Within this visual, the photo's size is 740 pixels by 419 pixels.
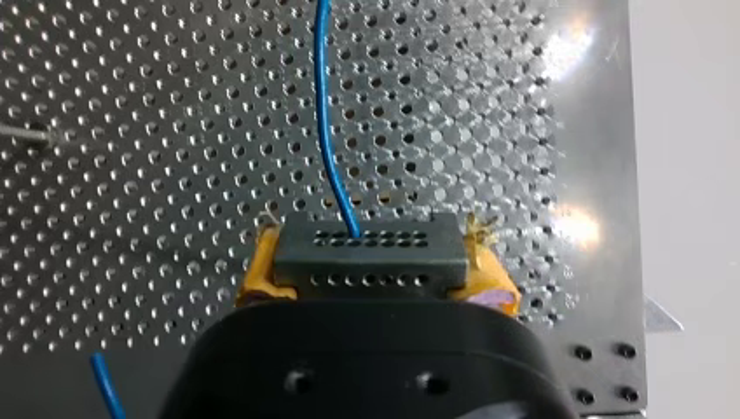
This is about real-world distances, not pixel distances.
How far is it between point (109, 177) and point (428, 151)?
9.27 inches

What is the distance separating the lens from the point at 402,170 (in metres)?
0.385

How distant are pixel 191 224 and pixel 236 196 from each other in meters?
0.039

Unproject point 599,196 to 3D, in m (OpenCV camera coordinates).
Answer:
(0.163, -0.020, 0.378)

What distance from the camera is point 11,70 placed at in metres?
0.385

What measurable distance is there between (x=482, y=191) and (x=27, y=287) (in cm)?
35.1

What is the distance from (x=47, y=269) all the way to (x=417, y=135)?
296 mm

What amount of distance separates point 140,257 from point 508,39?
1.015 feet

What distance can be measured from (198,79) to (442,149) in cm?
18.4

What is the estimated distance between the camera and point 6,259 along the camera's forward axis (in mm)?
398

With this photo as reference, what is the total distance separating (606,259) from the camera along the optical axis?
0.380 meters

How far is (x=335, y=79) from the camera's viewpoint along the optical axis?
1.231ft

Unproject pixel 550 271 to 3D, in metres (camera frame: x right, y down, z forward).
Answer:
(0.130, 0.034, 0.383)

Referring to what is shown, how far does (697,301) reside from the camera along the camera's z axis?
38.9 cm

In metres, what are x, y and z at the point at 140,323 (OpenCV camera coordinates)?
(-0.176, 0.076, 0.401)

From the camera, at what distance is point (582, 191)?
379mm

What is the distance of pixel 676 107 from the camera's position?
1.245ft

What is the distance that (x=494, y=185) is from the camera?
383 mm
